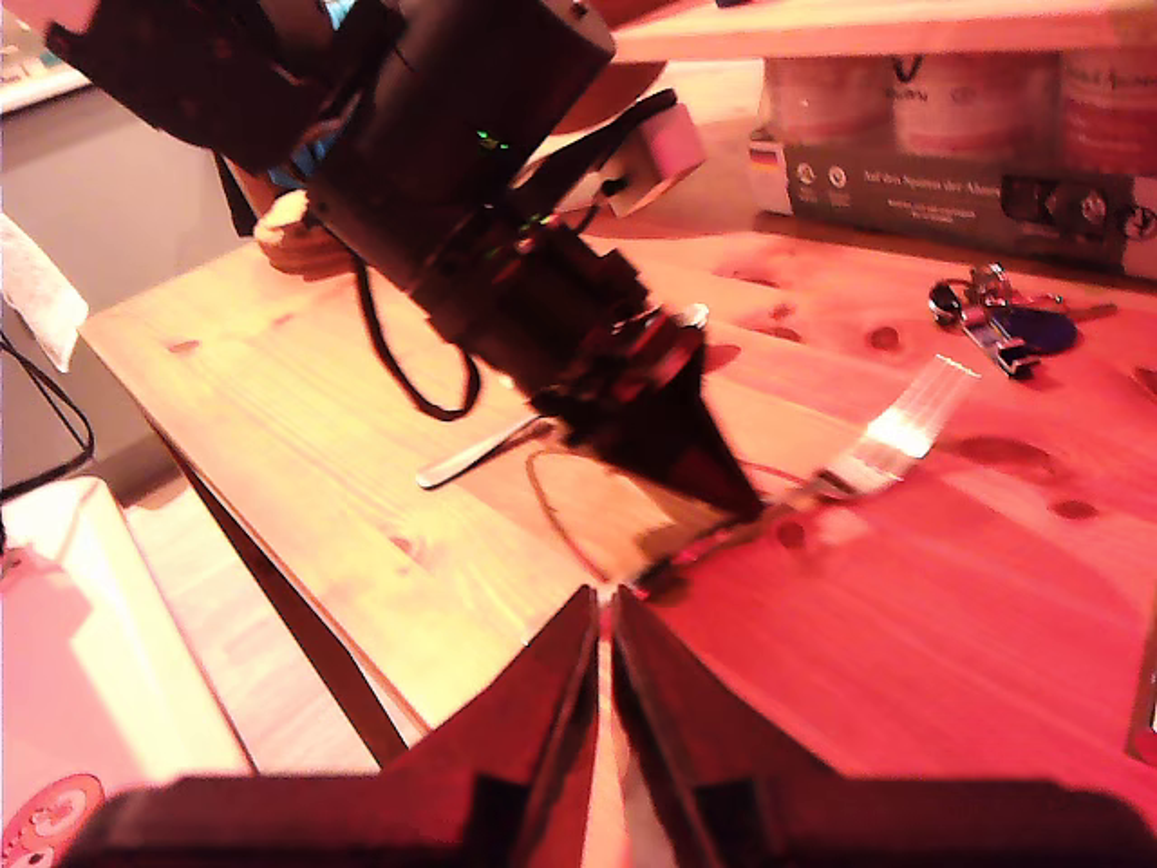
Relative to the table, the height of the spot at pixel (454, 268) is 14.3 centimeters.
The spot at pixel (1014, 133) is 6.7 centimeters above the table.
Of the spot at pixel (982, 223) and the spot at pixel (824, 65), the spot at pixel (982, 223) is lower.
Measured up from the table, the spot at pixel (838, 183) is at 3.0 centimeters.
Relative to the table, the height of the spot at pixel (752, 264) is 0.0 centimeters.
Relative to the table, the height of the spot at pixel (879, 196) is 2.5 centimeters.
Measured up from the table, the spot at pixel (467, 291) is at 13.5 centimeters.
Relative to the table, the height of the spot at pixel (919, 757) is 0.0 centimeters.
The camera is 24.3 centimeters above the table.
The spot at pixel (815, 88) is 9.1 centimeters above the table.
